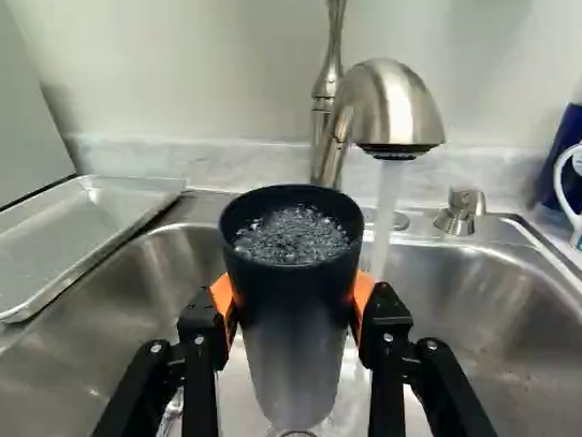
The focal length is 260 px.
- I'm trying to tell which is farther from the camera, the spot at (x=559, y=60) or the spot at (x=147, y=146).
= spot at (x=147, y=146)
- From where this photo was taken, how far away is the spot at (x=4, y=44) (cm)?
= 37
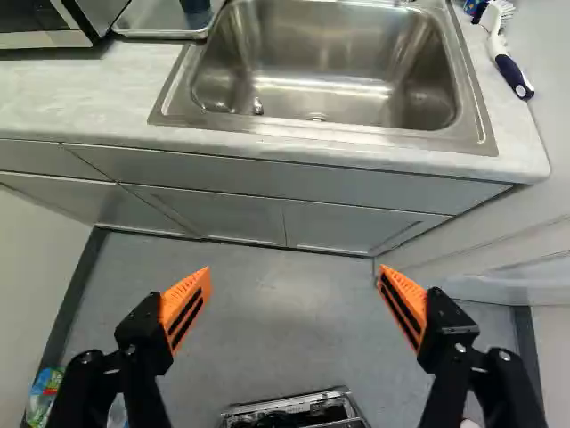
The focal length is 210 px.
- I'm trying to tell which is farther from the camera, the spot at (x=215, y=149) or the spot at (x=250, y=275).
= spot at (x=250, y=275)
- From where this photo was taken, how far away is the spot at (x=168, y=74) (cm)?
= 44
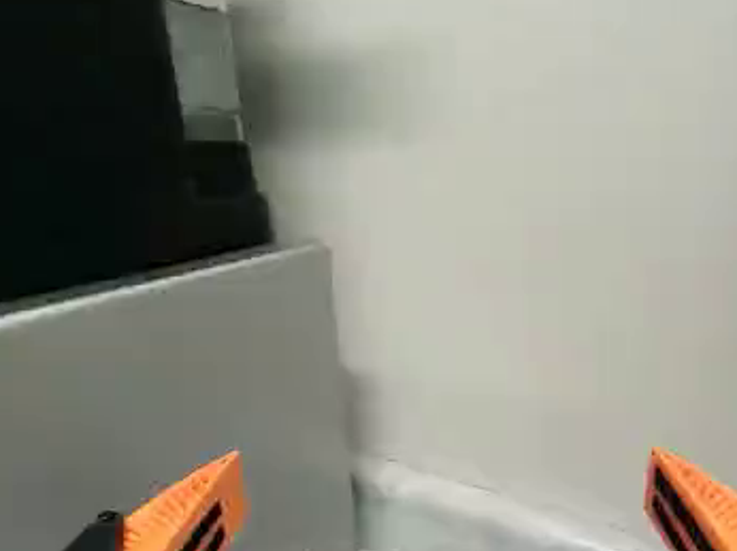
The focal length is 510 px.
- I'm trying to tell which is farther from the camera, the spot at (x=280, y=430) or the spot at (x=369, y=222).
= spot at (x=369, y=222)
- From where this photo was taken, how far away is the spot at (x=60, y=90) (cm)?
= 28
